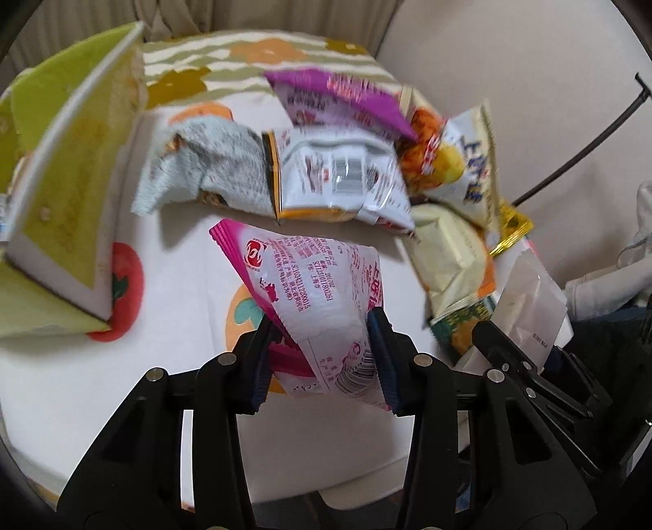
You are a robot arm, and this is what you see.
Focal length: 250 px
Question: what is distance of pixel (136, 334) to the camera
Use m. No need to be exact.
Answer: 0.14

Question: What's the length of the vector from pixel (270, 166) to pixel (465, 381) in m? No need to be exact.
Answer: 0.18

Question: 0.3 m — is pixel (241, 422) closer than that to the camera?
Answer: Yes

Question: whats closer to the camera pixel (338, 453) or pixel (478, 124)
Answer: pixel (338, 453)

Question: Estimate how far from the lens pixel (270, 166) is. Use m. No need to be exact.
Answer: 0.18

